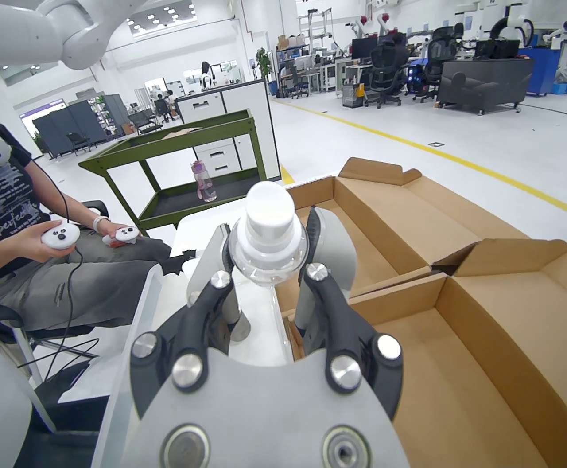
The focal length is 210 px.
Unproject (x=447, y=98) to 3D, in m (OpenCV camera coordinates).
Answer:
(2.420, -1.805, 2.806)

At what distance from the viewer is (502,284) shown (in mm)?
250

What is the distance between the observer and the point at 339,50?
14.972 ft

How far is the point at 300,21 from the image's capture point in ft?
15.728

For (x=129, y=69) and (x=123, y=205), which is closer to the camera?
(x=123, y=205)

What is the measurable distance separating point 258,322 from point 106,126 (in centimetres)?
661.2

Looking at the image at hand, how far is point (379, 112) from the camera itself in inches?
130.59

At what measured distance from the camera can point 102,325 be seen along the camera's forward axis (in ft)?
1.985

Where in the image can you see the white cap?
(269, 208)

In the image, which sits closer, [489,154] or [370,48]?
[489,154]

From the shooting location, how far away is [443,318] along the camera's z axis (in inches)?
10.85

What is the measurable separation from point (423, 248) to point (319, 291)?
0.295m

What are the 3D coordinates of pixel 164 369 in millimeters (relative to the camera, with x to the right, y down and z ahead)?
(-36, 46, 65)

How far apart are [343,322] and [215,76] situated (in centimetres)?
673.1

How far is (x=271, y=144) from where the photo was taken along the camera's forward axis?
1915 mm

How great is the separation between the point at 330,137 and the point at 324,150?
1.526 ft

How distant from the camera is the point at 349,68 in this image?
372.5 cm

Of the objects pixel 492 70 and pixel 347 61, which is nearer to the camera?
pixel 492 70
